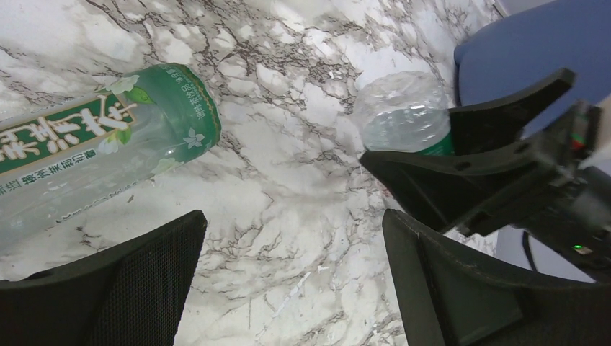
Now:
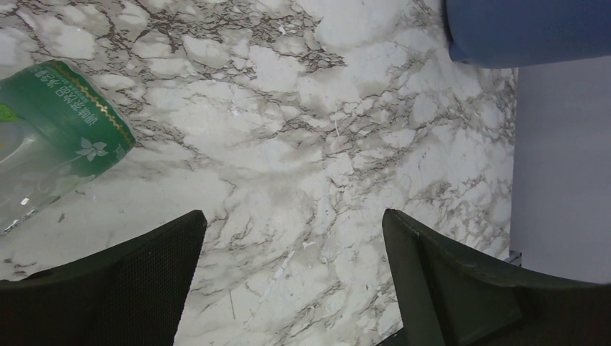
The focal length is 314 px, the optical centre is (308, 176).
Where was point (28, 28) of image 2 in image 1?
[147, 35]
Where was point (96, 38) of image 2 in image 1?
[194, 53]
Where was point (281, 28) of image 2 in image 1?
[331, 73]
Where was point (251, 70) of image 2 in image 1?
[303, 102]
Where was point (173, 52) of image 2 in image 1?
[247, 75]
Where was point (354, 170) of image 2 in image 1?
[369, 207]
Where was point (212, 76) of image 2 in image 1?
[272, 101]
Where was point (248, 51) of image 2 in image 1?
[303, 86]
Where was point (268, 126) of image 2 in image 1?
[307, 153]
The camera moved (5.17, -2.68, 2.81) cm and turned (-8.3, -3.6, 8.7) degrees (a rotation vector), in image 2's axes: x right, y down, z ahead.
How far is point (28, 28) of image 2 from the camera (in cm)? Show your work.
Match in image 1: (147, 35)
Lens distortion: small
Without the rotation = (147, 35) rotated by (8.3, 3.6, -8.7) degrees = (137, 9)
Parallax in x = 137 - 28 = 109 px
Pixels from centre = 137 - 308 = -171 px
Depth = (focal length · move right - pixels from centre · move ahead) / parallax = (314 · 5.17 - (-171) · 2.81) / 109 = (1623.38 - (-480.51)) / 109 = 2103.89 / 109 = 19.3 cm
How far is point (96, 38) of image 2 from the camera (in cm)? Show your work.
Match in image 1: (194, 53)
Lens distortion: small
Without the rotation = (194, 53) rotated by (8.3, 3.6, -8.7) degrees = (188, 19)
Parallax in x = 188 - 96 = 92 px
Pixels from centre = 188 - 308 = -120 px
Depth = (focal length · move right - pixels from centre · move ahead) / parallax = (314 · 5.17 - (-120) · 2.81) / 92 = (1623.38 - (-337.2)) / 92 = 1960.58 / 92 = 21.3 cm
